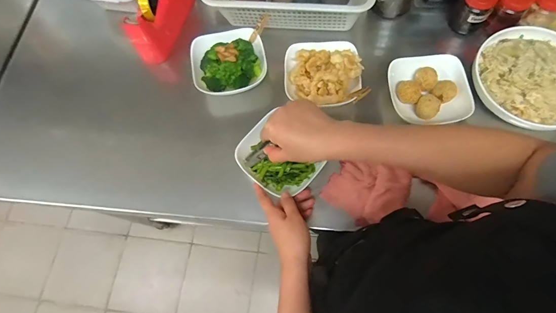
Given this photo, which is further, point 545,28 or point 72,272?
point 72,272

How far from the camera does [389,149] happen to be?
0.348 meters

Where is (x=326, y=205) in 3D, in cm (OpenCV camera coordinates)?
(9.1, 9.0, 55.7)

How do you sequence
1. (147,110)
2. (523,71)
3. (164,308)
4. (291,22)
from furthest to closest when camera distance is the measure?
1. (164,308)
2. (147,110)
3. (291,22)
4. (523,71)

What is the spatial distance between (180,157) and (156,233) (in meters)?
0.501

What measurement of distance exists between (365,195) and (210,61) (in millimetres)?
404

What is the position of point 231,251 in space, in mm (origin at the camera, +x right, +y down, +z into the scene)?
(-191, 401, 1321)

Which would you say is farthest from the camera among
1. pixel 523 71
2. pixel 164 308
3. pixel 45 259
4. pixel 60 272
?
pixel 45 259

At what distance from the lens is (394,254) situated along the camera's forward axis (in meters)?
0.298

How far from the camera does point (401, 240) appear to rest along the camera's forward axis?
0.314 metres

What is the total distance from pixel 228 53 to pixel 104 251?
1360 millimetres

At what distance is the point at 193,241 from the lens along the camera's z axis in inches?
52.30

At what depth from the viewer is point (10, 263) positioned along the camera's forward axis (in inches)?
61.77

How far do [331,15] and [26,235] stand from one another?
72.93 inches

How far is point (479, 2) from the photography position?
22.49 inches

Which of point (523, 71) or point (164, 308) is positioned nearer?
point (523, 71)

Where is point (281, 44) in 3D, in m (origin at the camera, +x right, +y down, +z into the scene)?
(0.011, -0.257, 0.705)

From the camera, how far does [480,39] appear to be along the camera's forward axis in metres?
0.652

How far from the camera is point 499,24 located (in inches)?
24.49

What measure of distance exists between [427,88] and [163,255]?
3.893ft

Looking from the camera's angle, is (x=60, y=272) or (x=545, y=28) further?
(x=60, y=272)

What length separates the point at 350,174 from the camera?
56.3 cm

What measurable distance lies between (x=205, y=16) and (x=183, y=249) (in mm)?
928
